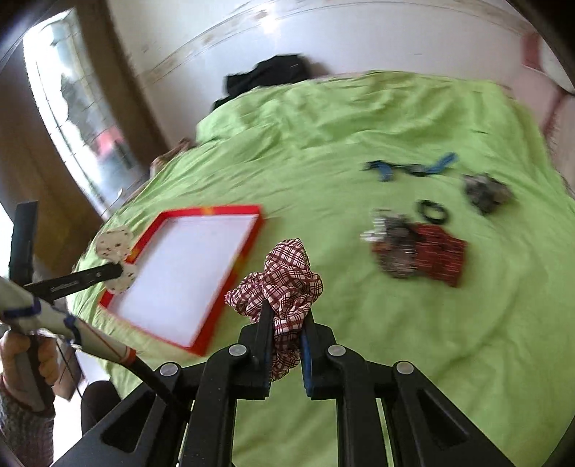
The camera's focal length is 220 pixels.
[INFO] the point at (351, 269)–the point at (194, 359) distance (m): 0.228
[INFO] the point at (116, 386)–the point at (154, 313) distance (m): 0.146
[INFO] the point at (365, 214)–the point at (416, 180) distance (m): 0.158
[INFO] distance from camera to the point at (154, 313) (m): 0.282
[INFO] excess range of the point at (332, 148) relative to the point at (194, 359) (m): 0.292
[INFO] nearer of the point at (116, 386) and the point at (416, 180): point at (116, 386)
